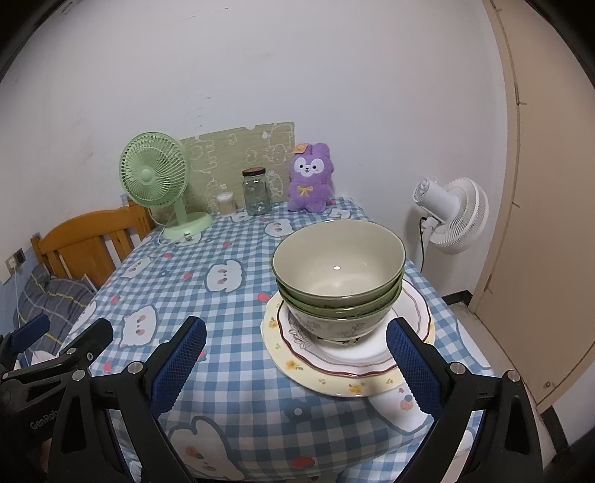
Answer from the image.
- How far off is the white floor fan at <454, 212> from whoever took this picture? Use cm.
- 62.2 cm.
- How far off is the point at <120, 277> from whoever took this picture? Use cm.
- 43.6 cm.
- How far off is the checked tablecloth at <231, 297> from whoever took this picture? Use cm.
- 36.8 cm.
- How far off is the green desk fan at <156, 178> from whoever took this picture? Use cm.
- 47.4 cm.
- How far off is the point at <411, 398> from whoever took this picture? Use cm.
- 18.4 cm.
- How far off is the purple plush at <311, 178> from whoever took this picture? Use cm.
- 63.7 cm.
